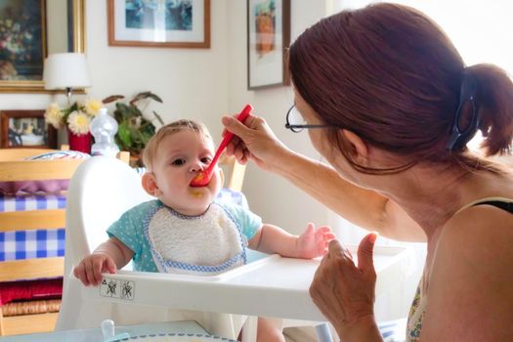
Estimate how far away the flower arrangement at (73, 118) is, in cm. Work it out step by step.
Endpoints: (44, 113), (103, 106)
True size ≈ 31.9 cm
Apparent size = √((103 − 44)² + (113 − 106)²) = 59 px
Focal length ≈ 670 px
Distance from the camera = focal length × true size ÷ apparent size = 670 × 31.9 ÷ 59 = 362.3 cm
